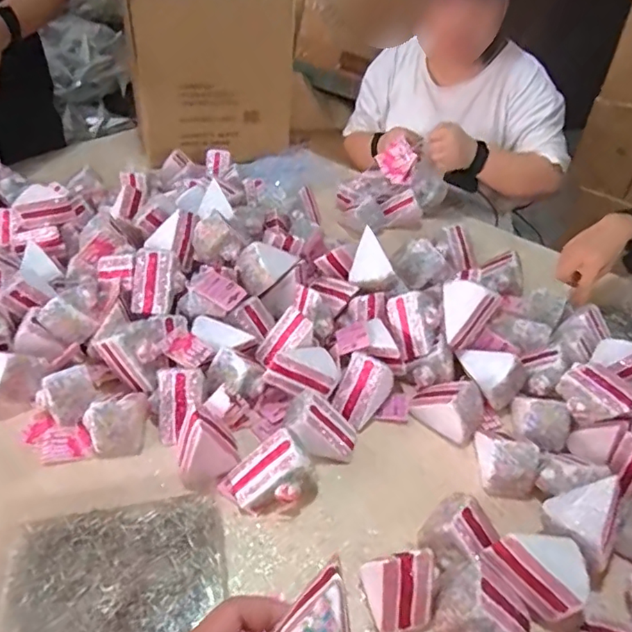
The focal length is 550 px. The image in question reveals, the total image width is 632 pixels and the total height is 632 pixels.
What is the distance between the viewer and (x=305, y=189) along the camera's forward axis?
3.528ft

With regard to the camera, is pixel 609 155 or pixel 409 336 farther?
pixel 609 155

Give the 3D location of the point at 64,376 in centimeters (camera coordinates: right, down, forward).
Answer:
(-30.5, 7.4, 66.3)

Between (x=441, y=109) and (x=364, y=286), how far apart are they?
691 mm

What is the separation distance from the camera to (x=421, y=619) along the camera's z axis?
0.513 meters

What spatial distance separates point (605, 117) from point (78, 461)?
8.382 ft

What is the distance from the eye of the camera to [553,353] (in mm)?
774

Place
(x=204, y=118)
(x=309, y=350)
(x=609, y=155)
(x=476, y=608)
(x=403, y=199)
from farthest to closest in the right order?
(x=609, y=155)
(x=204, y=118)
(x=403, y=199)
(x=309, y=350)
(x=476, y=608)

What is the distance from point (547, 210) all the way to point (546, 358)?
2.049 meters

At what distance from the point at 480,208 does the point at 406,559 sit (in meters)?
1.088

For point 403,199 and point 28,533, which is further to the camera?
point 403,199

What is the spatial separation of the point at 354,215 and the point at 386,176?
0.138 m

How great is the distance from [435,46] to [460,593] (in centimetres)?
116.6

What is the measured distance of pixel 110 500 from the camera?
1.984 ft

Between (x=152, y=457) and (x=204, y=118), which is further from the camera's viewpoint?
(x=204, y=118)

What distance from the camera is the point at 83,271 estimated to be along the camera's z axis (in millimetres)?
828

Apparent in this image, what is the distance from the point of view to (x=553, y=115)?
1208mm

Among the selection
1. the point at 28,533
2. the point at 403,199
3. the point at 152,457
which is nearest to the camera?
the point at 28,533

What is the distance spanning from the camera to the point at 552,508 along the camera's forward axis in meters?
0.586

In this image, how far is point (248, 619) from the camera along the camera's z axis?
0.965 feet

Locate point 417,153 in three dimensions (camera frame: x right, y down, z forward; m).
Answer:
(0.217, -0.347, 1.162)

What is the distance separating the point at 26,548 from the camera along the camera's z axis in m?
0.559

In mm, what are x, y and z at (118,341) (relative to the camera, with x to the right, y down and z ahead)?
(-245, 31, 677)
